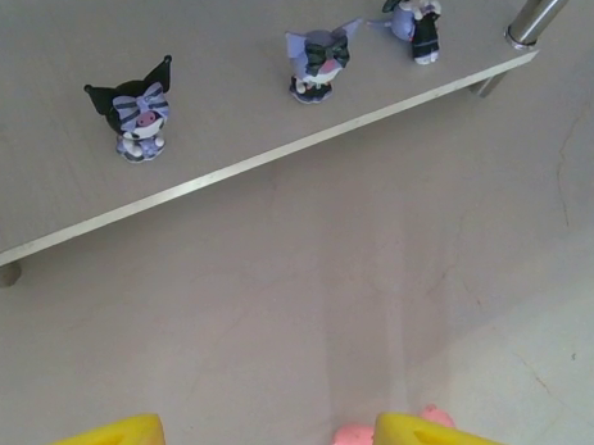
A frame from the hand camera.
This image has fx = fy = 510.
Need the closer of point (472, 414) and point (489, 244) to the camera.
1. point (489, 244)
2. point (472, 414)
2.
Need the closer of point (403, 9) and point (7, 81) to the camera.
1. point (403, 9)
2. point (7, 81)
2.
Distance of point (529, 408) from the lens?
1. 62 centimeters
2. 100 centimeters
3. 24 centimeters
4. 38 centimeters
4.
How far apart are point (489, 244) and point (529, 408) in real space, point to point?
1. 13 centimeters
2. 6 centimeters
1.
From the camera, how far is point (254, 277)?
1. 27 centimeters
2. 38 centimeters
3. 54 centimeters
2.
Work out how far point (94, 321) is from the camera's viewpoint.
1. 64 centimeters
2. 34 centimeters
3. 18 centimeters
2.
